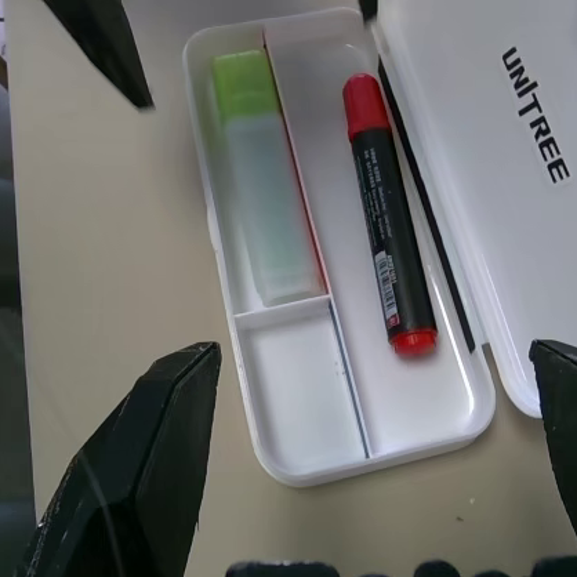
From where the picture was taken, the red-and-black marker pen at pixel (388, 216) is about 210 mm away.
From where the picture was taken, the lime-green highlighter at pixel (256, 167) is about 223 mm away.
